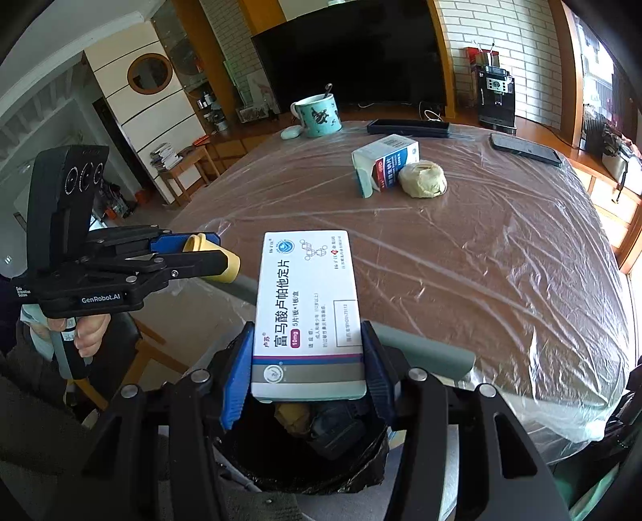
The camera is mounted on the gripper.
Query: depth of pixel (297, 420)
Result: ~0.338 meters
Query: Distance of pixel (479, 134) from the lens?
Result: ~0.323 meters
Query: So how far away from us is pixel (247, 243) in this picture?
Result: ~0.294 meters
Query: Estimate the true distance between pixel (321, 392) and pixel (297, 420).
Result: ~0.307 meters
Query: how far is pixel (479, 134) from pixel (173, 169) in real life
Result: ~2.525 meters
